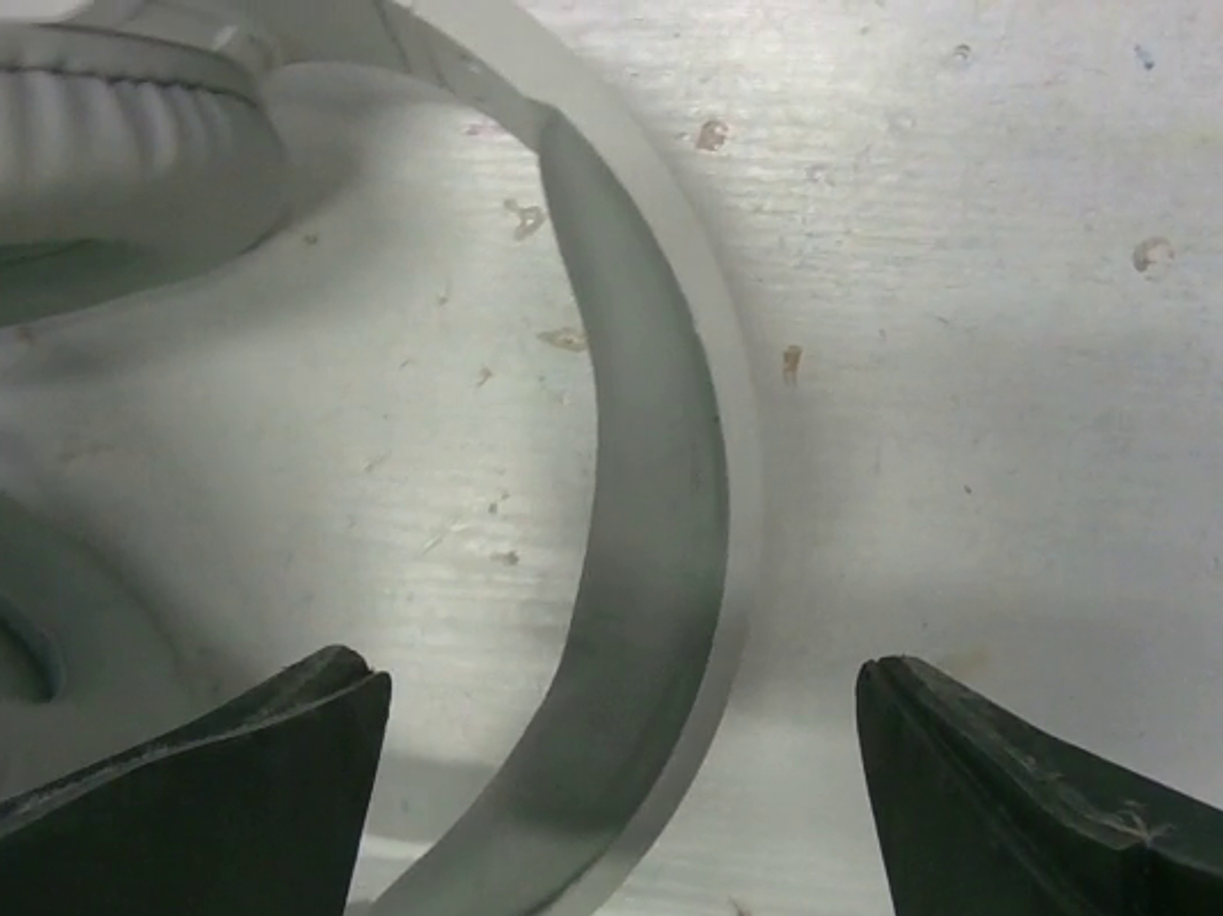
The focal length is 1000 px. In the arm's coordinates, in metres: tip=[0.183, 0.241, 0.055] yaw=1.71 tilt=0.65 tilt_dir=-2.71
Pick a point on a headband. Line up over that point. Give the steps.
Headband: pixel (656, 504)
Spot straight below the gripper: (635, 638)
Gap right in the picture ≈ 0.003 m
Gap up in the picture ≈ 0.022 m
Picture right, in the arm's axes = (cos(yaw), sin(yaw)) = (cos(1.71), sin(1.71)) = (-0.139, 0.990)
Picture up, in the arm's axes = (-sin(yaw), cos(yaw)) = (-0.990, -0.139)
Move = gap right × picture right + gap up × picture up = 0.003 × (-0.139, 0.990) + 0.022 × (-0.990, -0.139) = (-0.022, 0.000) m
New position = tip + move = (0.183, 0.241) + (-0.022, 0.000) = (0.161, 0.241) m
Distance to move = √((-0.022)² + 0.000²) = 0.022 m
Lined up already (within 0.02 m)? 0.022 ≥ 0.02, so no
